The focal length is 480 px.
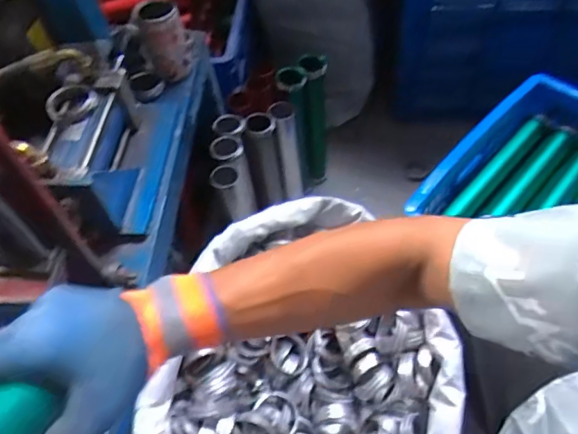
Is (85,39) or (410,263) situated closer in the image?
(410,263)

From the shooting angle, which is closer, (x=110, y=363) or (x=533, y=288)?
(x=533, y=288)

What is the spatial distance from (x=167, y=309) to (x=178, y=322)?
1.3cm

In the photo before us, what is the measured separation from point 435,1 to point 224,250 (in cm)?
71.7

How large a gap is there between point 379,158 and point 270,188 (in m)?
0.447

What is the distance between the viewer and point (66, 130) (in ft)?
2.059

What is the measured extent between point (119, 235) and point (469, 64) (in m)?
0.904

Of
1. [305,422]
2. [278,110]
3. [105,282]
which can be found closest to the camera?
[105,282]

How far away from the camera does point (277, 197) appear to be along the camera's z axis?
1.063m

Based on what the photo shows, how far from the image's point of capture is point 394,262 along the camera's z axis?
0.374 metres

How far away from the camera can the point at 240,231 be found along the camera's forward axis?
62.1 cm

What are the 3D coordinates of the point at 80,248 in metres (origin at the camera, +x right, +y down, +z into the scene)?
(-0.224, 0.034, 0.519)

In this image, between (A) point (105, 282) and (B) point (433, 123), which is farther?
(B) point (433, 123)

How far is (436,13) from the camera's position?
100.9 cm

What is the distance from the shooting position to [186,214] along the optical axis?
123.5cm

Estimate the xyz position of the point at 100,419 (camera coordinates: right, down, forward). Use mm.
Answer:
(-126, 136, 321)

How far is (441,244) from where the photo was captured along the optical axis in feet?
1.216

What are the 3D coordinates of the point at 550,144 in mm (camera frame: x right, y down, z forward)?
(485, -134, 879)

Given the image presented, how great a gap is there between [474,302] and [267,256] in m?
0.165

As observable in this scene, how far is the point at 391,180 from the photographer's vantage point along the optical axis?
4.116ft

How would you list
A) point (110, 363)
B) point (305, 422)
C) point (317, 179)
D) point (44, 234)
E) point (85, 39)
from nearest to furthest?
point (110, 363)
point (44, 234)
point (305, 422)
point (85, 39)
point (317, 179)

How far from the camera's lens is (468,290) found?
0.331 metres

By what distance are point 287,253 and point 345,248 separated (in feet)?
0.162
